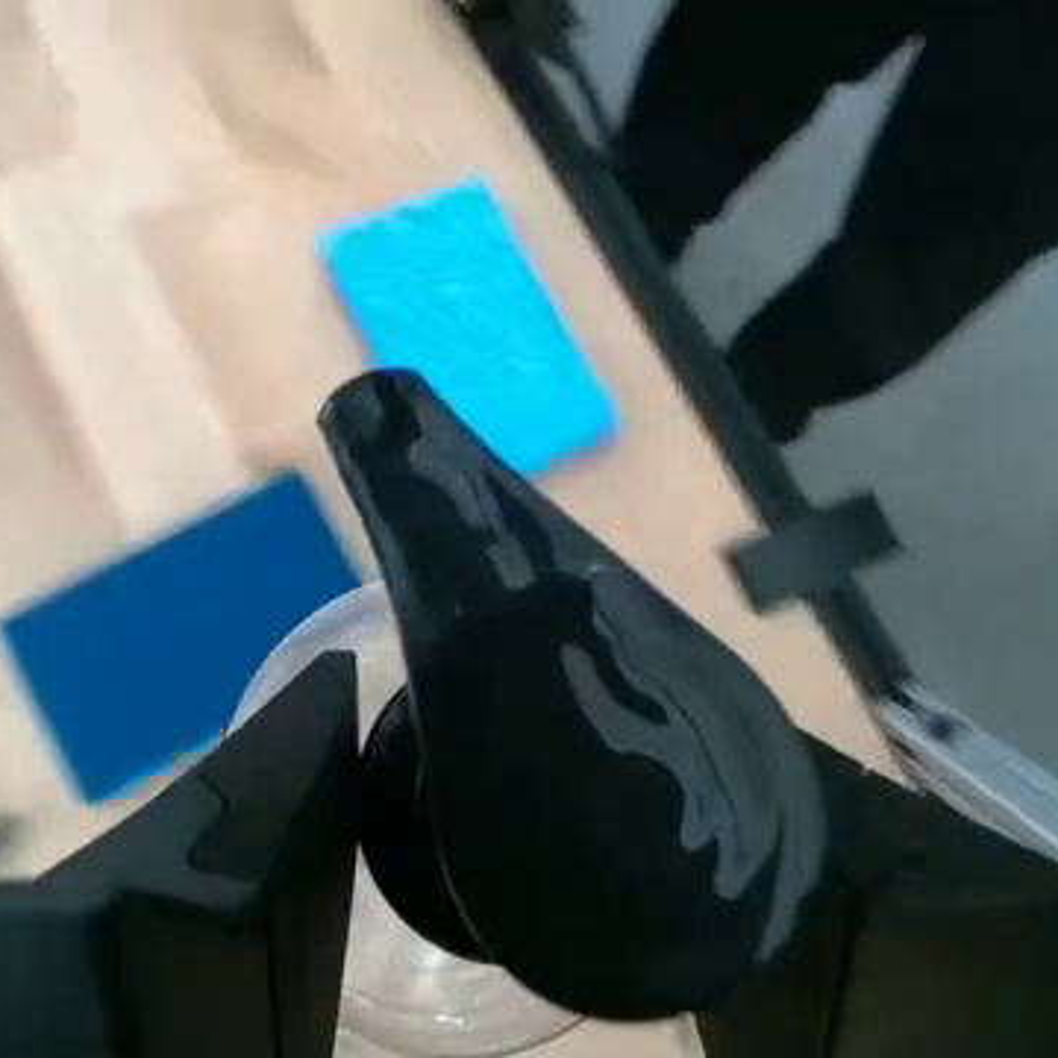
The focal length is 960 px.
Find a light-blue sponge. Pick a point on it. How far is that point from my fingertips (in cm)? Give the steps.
Where the fingertips would meet: at (504, 705), depth ≈ 11.0 cm
Light-blue sponge: at (451, 307), depth ≈ 32.8 cm
Forward = object depth - fingertip depth = 32.8 - 11.0 = 21.8 cm
Right of the fingertips ≈ 0.2 cm
Down from the fingertips ≈ -9.9 cm
Total distance = sqrt(forward^2 + right^2 + down^2) = sqrt(21.8^2 + 0.2^2 + (-9.9)^2) = 23.9 cm
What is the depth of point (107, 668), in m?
0.288
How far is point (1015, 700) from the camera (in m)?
1.150
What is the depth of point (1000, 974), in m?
0.048
